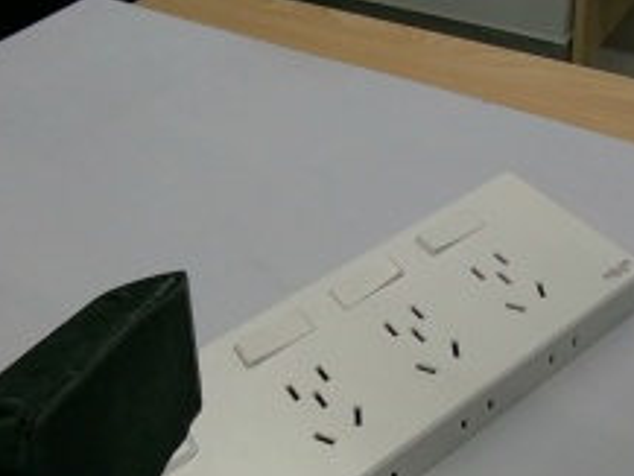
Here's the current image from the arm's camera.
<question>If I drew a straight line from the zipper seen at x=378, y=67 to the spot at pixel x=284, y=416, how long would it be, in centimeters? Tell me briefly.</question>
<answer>I'd need a view that shows the zipper, and this one doesn't.</answer>
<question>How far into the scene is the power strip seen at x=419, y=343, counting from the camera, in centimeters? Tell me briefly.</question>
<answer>23.7 cm, roughly.</answer>
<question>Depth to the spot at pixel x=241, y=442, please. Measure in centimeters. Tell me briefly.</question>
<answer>Maybe 22.4 cm.</answer>
